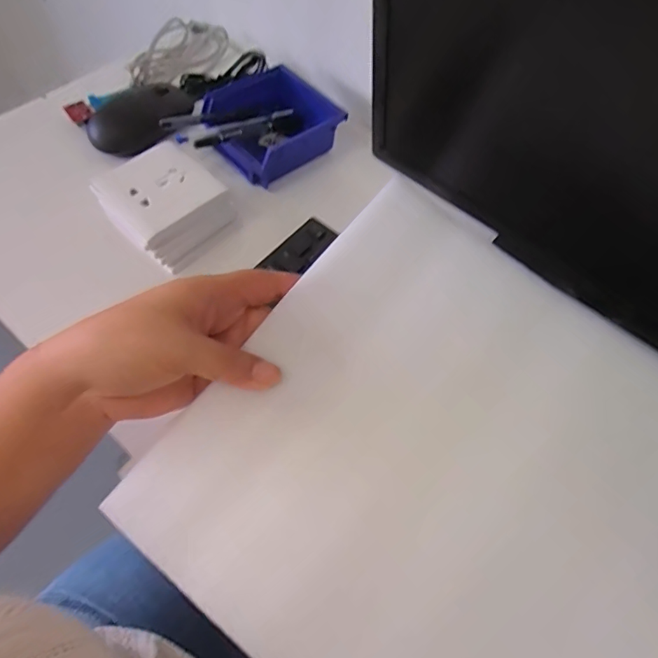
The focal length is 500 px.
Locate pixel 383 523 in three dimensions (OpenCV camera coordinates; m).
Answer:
(0.029, 0.103, 0.262)

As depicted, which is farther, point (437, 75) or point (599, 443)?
point (437, 75)

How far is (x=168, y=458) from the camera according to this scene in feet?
0.857

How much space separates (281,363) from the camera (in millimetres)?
280

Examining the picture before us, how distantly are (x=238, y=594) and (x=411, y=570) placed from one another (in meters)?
0.088

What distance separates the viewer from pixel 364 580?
0.254 m

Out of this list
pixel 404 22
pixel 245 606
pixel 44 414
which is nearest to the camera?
pixel 245 606

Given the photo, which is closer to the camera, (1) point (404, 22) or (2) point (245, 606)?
(2) point (245, 606)

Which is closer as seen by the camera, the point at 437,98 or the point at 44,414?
the point at 44,414

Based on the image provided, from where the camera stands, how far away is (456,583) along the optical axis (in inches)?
10.00

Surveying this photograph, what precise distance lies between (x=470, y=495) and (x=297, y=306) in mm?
140

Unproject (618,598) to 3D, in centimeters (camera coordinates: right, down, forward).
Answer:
(14.2, 13.2, 24.5)

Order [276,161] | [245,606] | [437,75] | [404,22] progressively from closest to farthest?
[245,606] → [404,22] → [437,75] → [276,161]

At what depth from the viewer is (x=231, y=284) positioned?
0.280m

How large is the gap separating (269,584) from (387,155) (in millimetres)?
352

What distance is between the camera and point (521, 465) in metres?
0.268

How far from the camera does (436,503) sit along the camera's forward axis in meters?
0.265

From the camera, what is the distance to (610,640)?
23.9cm

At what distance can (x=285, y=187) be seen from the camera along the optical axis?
1.681 feet

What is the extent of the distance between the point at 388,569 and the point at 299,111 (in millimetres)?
465

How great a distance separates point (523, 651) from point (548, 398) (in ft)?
0.418

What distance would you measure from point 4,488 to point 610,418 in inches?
13.49

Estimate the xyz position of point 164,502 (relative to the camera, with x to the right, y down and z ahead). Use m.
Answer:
(-0.084, 0.089, 0.253)
